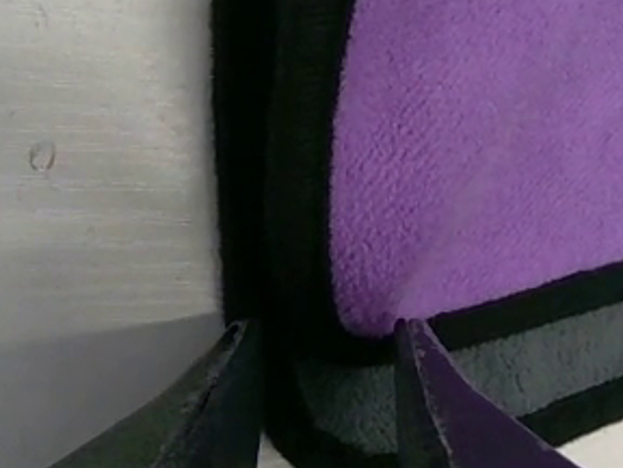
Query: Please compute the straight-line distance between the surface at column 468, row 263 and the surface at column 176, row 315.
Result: Around 56 mm
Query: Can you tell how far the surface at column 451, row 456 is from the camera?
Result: Around 87 mm
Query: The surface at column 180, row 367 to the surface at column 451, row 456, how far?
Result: Around 74 mm
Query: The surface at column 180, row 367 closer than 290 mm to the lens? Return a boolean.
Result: True
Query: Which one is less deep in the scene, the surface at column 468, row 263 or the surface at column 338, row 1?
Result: The surface at column 338, row 1
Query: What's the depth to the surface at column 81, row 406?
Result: Around 146 mm
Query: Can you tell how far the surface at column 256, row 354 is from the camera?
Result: Around 137 mm
